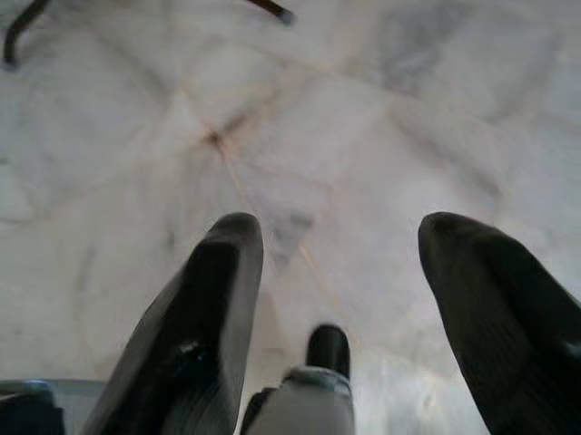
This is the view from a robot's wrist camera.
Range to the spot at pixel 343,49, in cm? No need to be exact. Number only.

80

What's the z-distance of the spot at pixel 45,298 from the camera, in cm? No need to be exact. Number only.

75

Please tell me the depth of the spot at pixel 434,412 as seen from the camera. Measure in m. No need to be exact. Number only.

0.58

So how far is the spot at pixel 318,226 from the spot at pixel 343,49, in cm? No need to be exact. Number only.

40

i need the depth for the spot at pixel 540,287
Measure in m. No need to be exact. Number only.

0.06

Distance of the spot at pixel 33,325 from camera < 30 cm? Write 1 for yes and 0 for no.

0

